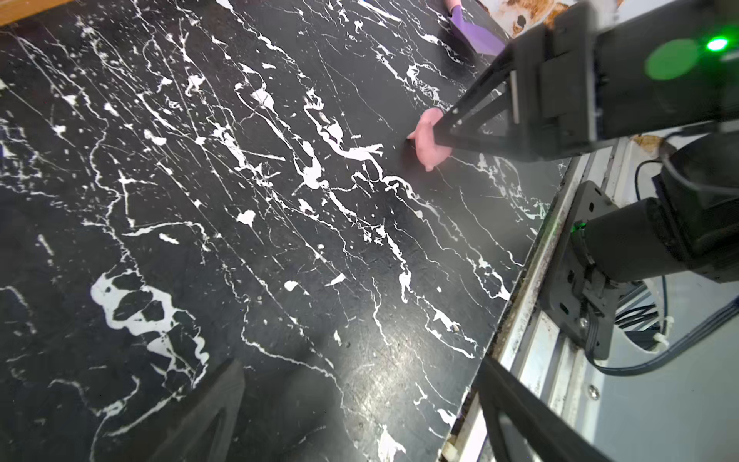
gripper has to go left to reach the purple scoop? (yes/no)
No

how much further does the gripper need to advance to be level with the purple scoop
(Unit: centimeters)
34.5 centimeters

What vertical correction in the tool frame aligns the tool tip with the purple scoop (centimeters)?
14.3 centimeters up

